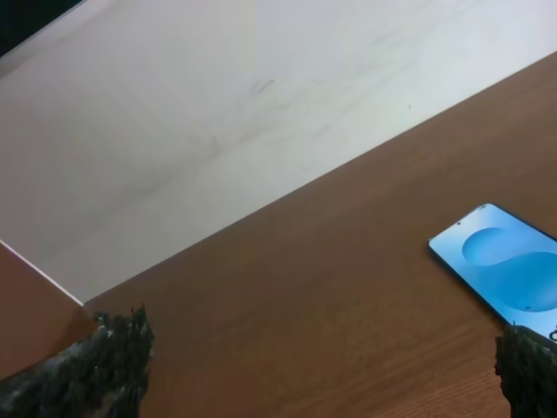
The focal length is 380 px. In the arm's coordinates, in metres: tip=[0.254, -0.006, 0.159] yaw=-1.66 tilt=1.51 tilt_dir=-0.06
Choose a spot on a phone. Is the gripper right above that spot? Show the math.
Phone: pixel (551, 292)
Spot straight below the gripper: below the image
Offset right in the image: about 0.084 m
Offset up in the image: about 0.128 m
Image right, in the arm's axes = (cos(yaw), sin(yaw)) = (cos(-1.66), sin(-1.66)) = (-0.089, -0.996)
Image up, in the arm's axes = (-sin(yaw), cos(yaw)) = (0.996, -0.089)
Move = offset right * image right + offset up * image up = 0.084 * (-0.089, -0.996) + 0.128 * (0.996, -0.089) = (0.120, -0.095) m
Goal = tip + move = (0.254, -0.006) + (0.120, -0.095) = (0.374, -0.101) m
Length of the move = sqrt(0.120^2 + (-0.095)^2) = 0.153 m
Lined up (within 0.02 m)? 0.153 >= 0.02, so no
